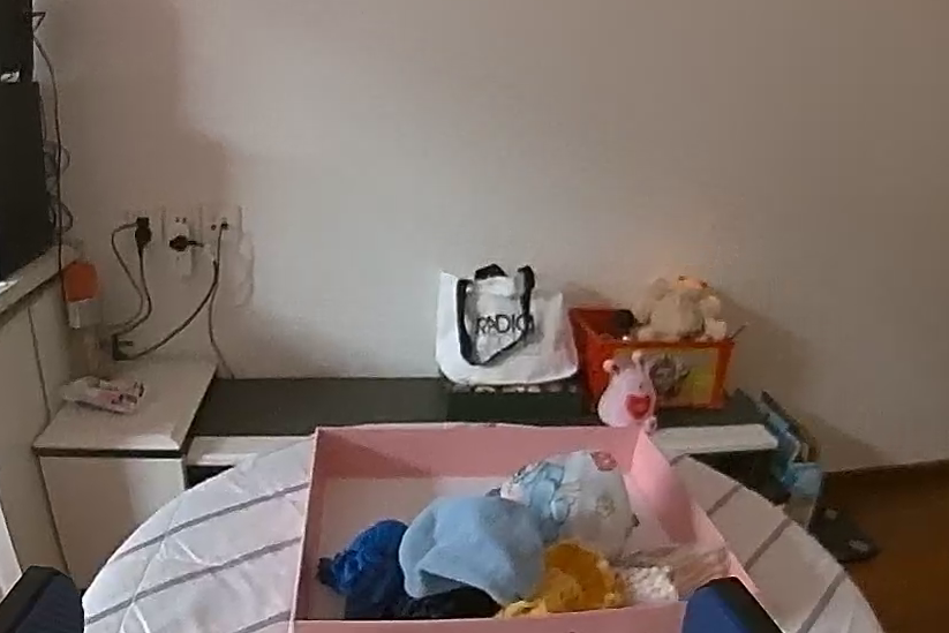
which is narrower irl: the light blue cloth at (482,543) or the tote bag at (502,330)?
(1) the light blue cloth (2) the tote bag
(1) the light blue cloth
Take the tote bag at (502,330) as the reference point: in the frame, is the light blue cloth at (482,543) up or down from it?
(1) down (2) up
(1) down
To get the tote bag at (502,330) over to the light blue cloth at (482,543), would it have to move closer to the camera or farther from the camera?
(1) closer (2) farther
(1) closer
